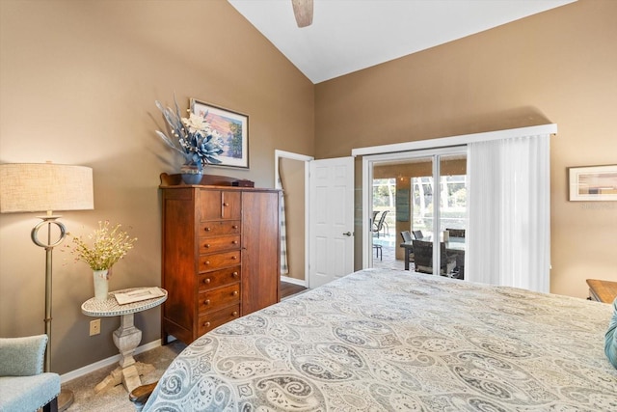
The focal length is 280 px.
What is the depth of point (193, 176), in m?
2.580
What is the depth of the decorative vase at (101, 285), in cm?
209.4
